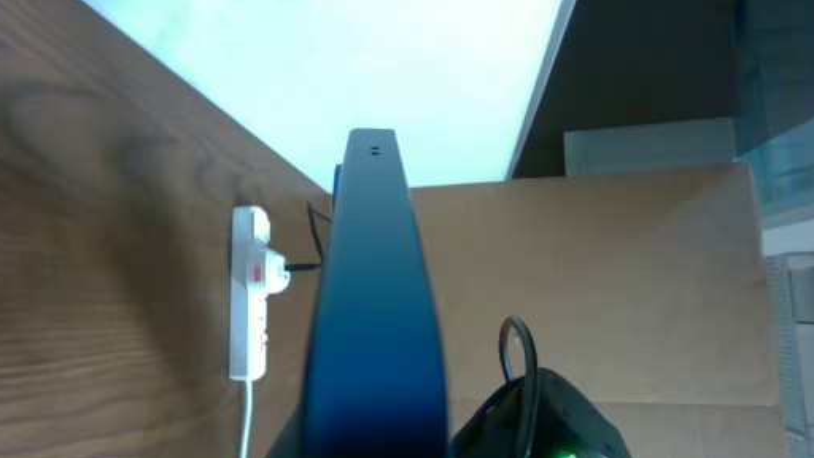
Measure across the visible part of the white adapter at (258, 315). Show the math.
True size ≈ 20.3 cm
Endpoints: (258, 377), (260, 209)
Apparent size = sqrt((260 - 258)^2 + (377 - 209)^2) = 168 px
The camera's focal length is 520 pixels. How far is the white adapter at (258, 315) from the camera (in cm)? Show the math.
Distance = focal length * true size / apparent size = 520 * 20.3 / 168 = 62.8 cm
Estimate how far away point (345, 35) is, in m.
0.446
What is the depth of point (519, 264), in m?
0.968
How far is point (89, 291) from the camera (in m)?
0.377
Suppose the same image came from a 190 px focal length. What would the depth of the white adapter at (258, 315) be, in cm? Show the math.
Distance = focal length * true size / apparent size = 190 * 20.3 / 168 = 23.0 cm
